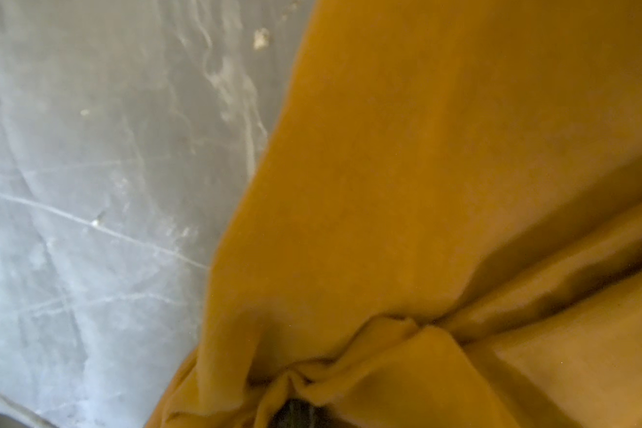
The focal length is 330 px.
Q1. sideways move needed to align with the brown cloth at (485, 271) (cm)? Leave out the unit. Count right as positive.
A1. +4

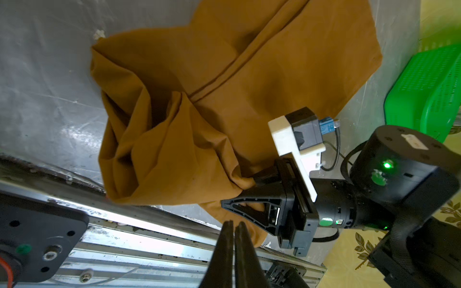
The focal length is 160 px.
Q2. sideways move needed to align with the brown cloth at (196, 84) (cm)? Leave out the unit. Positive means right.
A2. -4

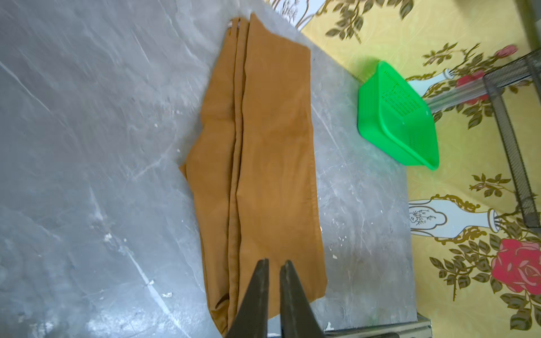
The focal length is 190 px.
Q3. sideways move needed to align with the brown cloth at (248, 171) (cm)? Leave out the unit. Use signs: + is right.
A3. -4

